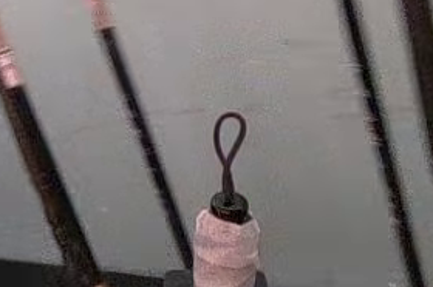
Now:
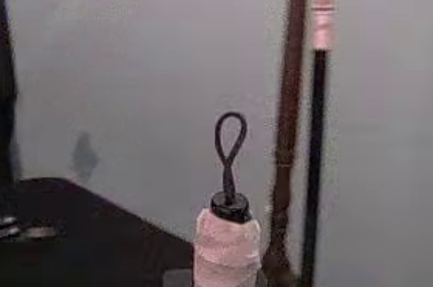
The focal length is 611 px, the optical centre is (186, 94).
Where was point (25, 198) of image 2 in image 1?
out of view
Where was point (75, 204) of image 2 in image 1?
out of view
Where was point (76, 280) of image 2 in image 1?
out of view
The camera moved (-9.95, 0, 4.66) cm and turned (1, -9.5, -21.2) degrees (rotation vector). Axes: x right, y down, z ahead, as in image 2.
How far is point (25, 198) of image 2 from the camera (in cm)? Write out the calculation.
In image 1: out of view, so can't triangulate
Depth by eye ~ 81.8 cm
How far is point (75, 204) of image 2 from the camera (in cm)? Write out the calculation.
In image 1: out of view, so can't triangulate
Depth by eye ~ 78.7 cm
